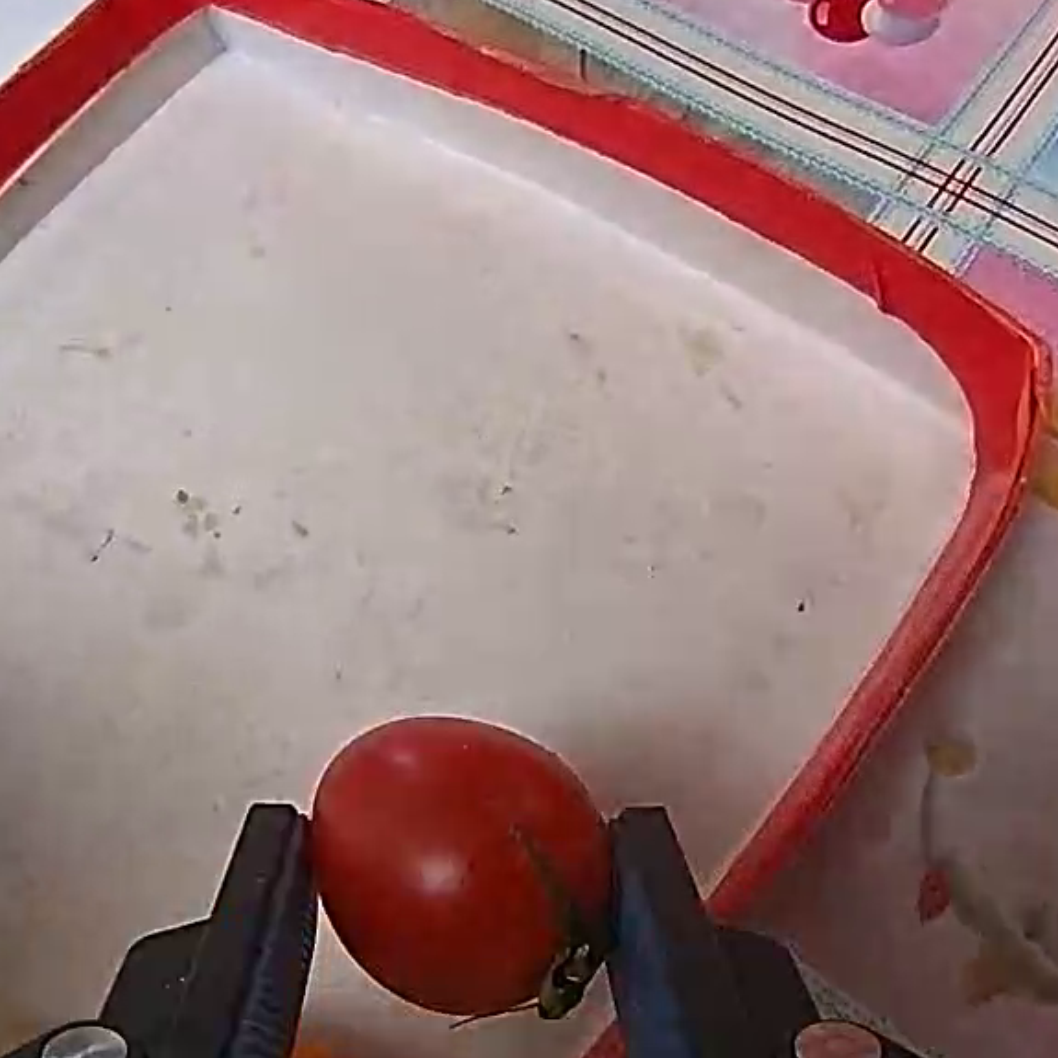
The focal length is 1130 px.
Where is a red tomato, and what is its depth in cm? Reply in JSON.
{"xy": [459, 862], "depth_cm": 10.3}
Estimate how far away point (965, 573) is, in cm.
13.7
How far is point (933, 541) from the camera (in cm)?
16.5
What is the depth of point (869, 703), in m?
0.136
